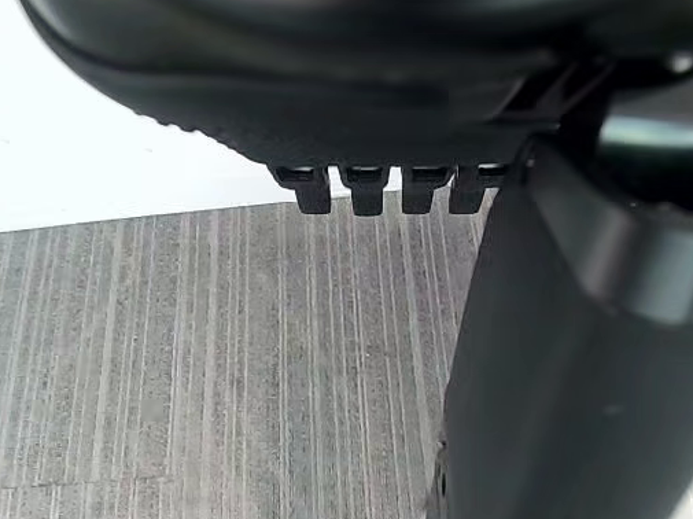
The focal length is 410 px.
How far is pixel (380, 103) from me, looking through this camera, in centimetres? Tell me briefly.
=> 5.6 cm from the camera.
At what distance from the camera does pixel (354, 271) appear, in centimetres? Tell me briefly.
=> Roughly 64.1 cm.
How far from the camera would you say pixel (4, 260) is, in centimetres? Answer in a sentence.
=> The depth is 69.9 cm.
